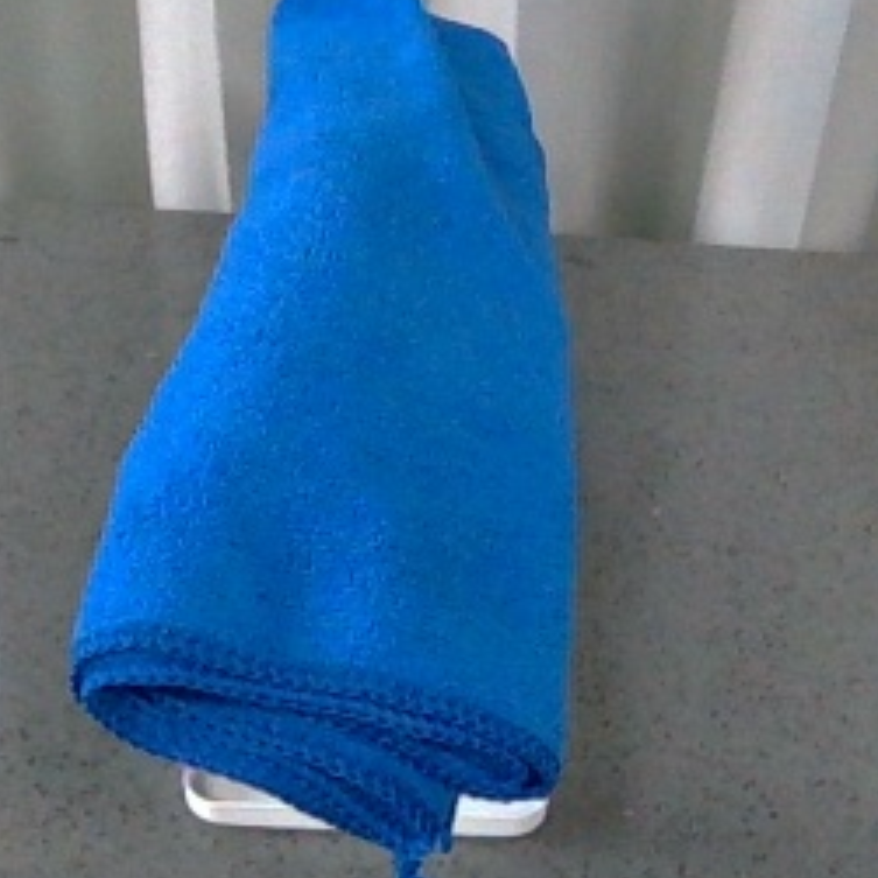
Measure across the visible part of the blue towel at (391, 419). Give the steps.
Physical span ≈ 10.2 cm
Endpoints: (184, 349), (571, 481)
Span in pixels = √((571 - 184)² + (481 - 349)²) = 409 px
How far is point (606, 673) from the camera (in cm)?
46.0
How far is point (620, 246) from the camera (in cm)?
71.2
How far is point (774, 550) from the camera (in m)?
0.52
